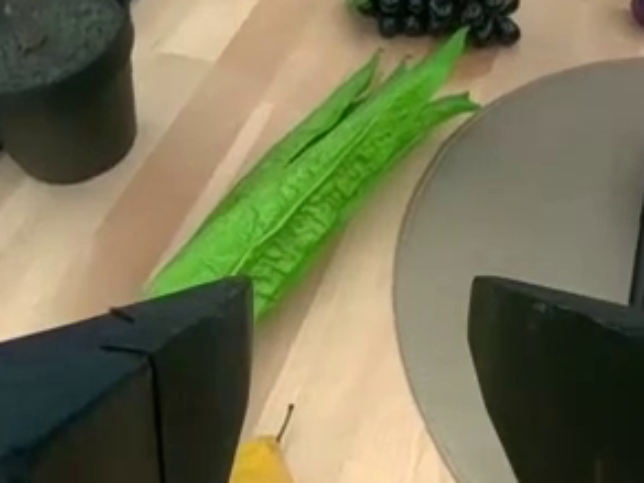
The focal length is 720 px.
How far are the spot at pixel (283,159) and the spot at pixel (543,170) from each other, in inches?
7.5 inches
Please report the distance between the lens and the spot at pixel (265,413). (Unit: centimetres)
39.0 centimetres
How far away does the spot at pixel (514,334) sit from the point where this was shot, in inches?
3.7 inches
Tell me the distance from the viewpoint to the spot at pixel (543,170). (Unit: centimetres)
50.1 centimetres
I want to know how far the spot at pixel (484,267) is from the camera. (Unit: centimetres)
45.1 centimetres
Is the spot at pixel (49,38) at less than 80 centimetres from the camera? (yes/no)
yes
